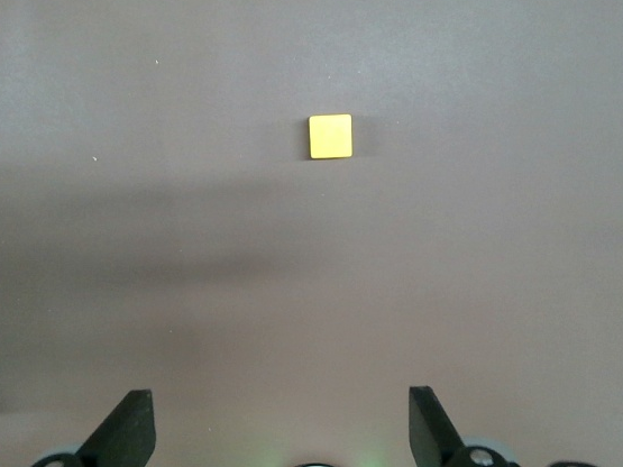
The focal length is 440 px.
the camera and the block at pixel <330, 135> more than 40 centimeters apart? yes
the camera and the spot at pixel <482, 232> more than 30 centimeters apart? yes
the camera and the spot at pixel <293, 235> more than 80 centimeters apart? no
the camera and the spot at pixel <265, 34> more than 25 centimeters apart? yes
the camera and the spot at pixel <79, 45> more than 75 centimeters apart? no
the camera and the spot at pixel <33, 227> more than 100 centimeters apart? no
